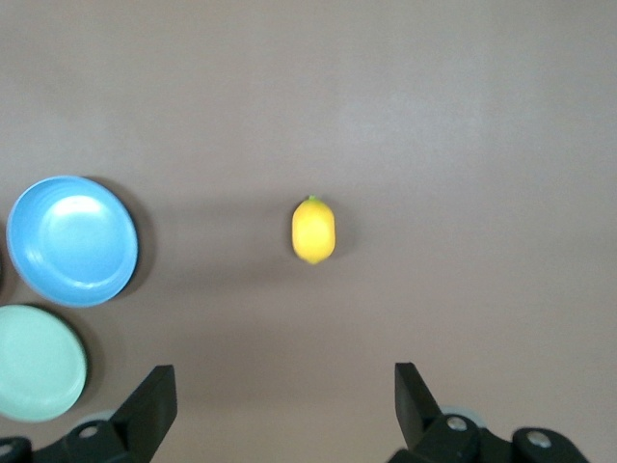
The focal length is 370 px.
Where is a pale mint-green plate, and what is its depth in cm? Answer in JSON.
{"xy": [43, 361], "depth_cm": 60.4}
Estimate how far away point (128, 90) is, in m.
0.531
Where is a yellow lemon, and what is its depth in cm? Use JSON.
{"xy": [313, 236], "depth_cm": 48.3}
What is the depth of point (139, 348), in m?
0.599
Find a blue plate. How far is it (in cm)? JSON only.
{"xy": [71, 236], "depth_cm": 56.4}
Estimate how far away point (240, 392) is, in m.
0.600
